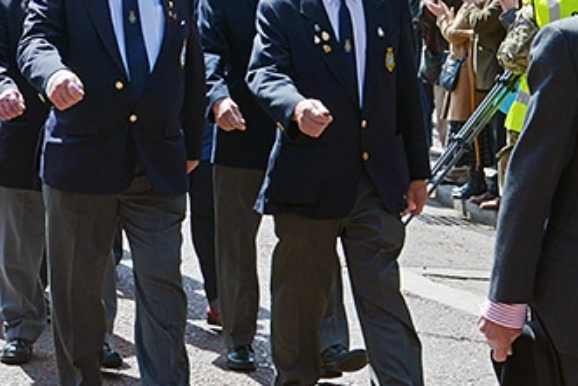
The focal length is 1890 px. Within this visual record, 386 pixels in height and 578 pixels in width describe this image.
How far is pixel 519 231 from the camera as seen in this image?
15.5 feet

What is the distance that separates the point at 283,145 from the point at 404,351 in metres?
0.94

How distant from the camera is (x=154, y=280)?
24.1 ft

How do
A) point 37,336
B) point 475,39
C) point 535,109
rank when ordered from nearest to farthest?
point 535,109
point 37,336
point 475,39

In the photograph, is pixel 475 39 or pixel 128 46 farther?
pixel 475 39

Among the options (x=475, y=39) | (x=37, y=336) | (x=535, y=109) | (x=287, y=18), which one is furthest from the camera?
(x=475, y=39)

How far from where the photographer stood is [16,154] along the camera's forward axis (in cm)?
911

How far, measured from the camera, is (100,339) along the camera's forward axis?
25.1 feet

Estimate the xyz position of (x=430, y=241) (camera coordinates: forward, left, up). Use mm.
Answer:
(13044, -973, -336)

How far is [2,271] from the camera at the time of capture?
922 cm

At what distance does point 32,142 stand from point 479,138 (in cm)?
578

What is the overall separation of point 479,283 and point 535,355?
6.45 m

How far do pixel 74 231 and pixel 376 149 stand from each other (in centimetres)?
125

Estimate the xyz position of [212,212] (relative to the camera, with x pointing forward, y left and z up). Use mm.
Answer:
(9829, 399, -100)

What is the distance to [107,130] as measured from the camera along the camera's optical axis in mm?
7339

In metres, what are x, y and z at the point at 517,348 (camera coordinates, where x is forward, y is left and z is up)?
(4.87, -0.59, -0.40)

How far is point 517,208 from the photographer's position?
4716 mm

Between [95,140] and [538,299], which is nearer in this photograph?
[538,299]

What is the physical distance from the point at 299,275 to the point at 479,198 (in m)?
7.01

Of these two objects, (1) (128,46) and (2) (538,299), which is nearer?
(2) (538,299)

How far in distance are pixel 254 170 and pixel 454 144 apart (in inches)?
167

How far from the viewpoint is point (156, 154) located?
7.39 metres

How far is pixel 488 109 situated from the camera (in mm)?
12643
